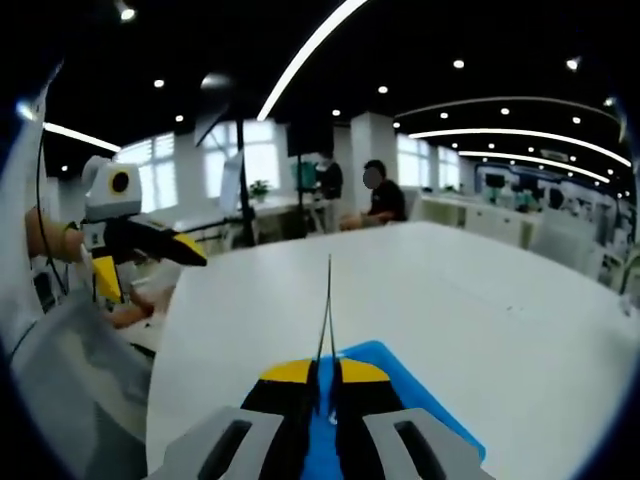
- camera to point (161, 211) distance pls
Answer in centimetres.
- 302.5 centimetres.
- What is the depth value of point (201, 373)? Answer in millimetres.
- I'd estimate 212 millimetres.
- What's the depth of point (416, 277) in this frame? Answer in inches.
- Its depth is about 18.0 inches.
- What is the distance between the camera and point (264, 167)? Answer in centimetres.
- Estimated at 357.7 centimetres.
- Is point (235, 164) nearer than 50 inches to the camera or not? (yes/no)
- yes
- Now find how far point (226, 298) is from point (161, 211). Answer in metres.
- Just about 3.930 metres.
